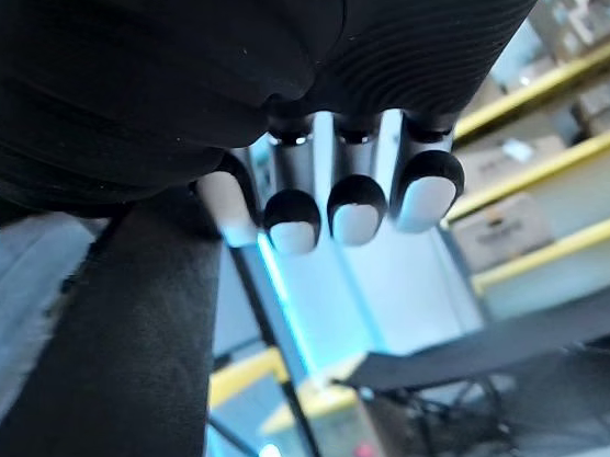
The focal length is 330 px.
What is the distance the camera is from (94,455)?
7.4cm

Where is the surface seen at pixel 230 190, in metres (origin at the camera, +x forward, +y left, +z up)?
(0.092, 0.020, 0.011)

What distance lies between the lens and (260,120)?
0.062 metres

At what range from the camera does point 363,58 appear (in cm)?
6.3

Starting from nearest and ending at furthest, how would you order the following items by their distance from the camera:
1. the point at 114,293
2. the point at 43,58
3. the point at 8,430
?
the point at 43,58 → the point at 8,430 → the point at 114,293

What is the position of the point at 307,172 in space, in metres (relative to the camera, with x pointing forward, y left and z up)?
(0.103, -0.001, 0.017)

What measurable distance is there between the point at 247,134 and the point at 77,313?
7.1 cm

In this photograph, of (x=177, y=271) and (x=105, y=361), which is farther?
(x=177, y=271)

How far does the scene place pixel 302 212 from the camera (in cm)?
10.7

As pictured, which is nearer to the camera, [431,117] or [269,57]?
[269,57]

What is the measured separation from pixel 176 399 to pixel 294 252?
0.062m

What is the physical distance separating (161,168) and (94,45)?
0.87 inches

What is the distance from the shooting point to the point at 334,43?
55 mm

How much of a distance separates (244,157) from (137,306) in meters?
0.061

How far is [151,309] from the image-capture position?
108 mm

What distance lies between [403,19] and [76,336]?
103 millimetres

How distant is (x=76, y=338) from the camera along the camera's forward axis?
0.085 m

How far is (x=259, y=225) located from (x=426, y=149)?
5.6 cm

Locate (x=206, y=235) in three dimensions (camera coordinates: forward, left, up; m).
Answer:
(0.136, 0.040, -0.003)

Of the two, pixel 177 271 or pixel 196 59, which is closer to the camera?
pixel 196 59

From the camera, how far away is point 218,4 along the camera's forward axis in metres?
0.043

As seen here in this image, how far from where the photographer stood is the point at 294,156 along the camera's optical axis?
9.5 cm

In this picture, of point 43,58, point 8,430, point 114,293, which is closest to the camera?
point 43,58
